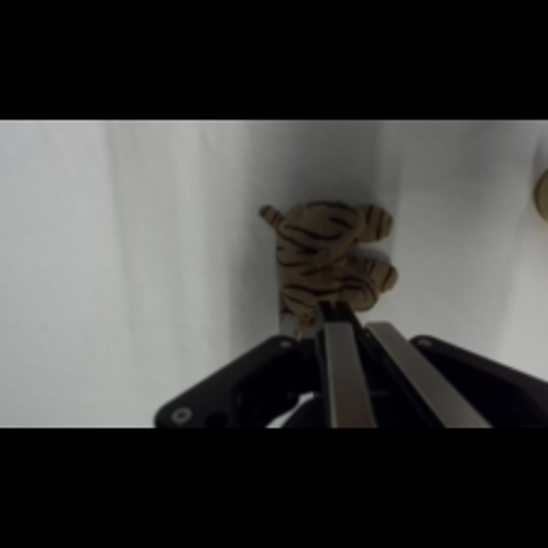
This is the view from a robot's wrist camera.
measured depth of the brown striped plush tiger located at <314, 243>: 20.2 cm.
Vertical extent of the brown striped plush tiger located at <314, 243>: 6.2 cm.
